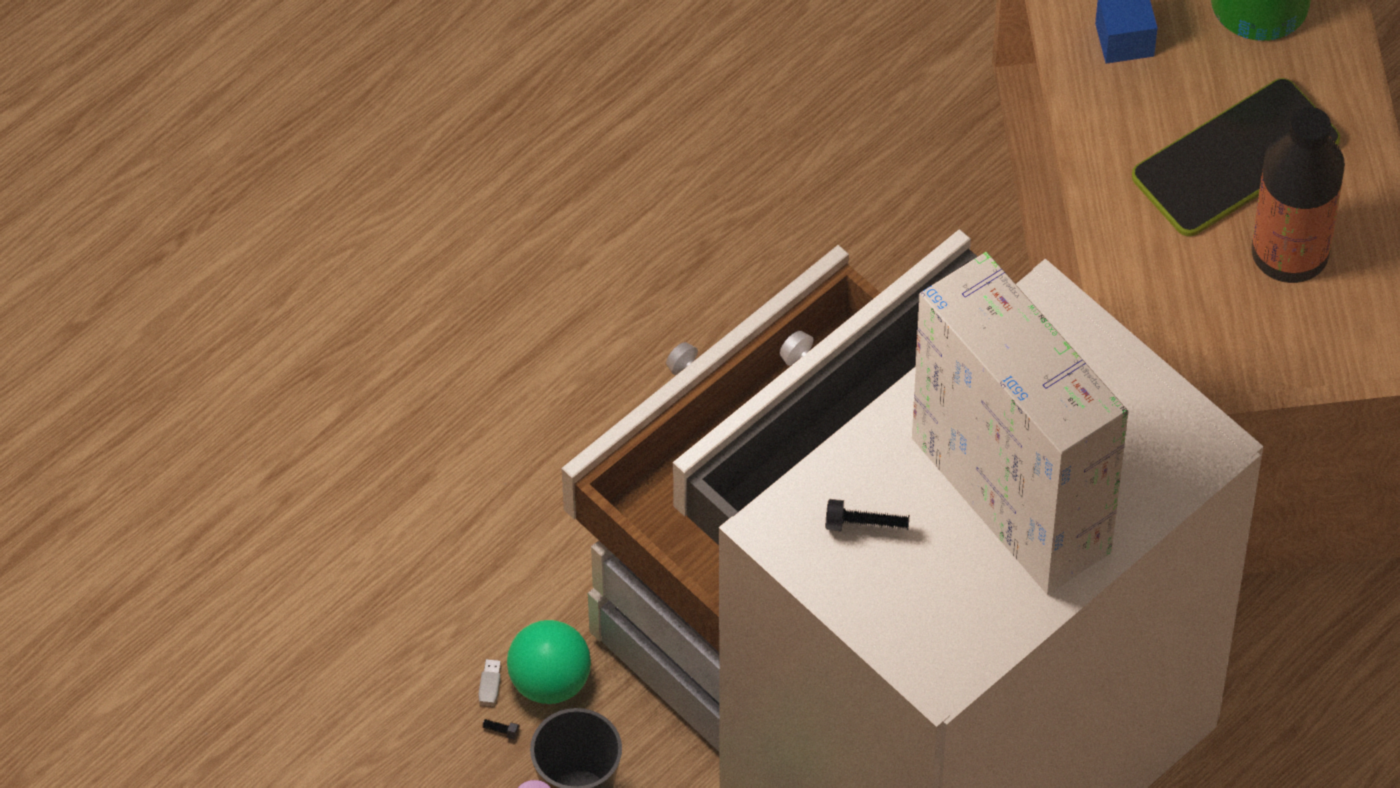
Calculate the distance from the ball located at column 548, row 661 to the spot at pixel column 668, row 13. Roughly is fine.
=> 2 ft
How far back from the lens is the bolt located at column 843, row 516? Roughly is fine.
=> 13 ft
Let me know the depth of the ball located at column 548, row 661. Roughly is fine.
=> 14 ft
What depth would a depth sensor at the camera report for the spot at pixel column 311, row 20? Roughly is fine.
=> 16 ft
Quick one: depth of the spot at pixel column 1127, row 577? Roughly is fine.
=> 13 ft
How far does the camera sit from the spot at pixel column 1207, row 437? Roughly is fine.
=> 13 ft
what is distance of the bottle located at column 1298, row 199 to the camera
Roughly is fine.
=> 14 ft
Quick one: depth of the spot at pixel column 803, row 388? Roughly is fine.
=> 13 ft
